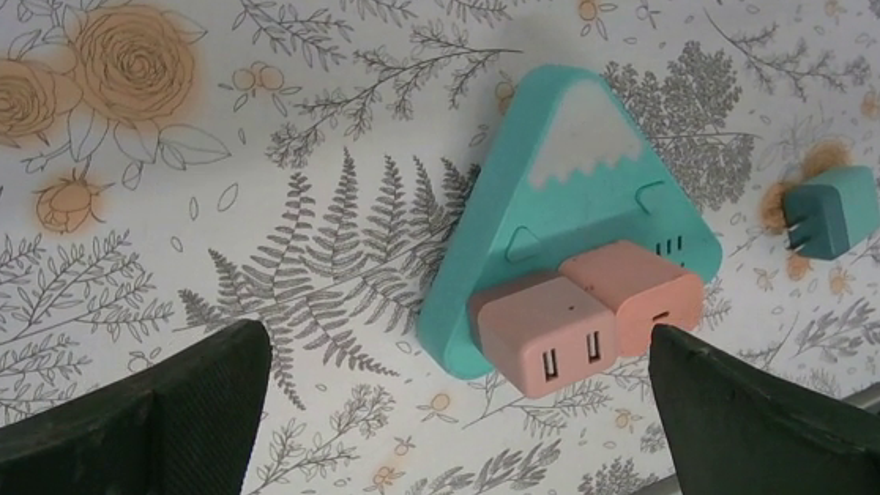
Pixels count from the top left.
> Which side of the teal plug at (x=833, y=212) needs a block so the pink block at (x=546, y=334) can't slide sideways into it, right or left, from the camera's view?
Left
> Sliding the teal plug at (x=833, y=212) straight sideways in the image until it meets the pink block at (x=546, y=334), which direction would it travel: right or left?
Left
